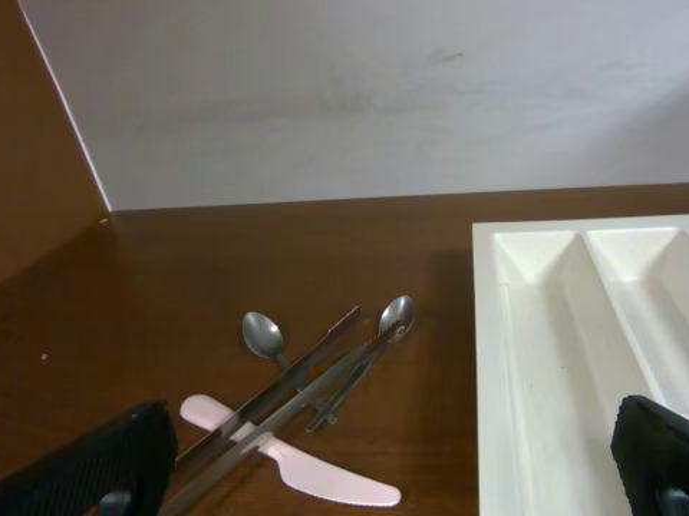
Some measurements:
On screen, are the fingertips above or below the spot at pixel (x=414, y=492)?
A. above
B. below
A

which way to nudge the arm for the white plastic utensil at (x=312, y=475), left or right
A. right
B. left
B

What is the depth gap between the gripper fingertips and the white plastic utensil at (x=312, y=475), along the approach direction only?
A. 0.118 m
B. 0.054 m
A

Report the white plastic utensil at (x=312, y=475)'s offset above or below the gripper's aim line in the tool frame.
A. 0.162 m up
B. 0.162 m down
B

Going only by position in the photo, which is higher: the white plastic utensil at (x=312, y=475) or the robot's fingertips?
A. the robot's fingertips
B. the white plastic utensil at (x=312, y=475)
A

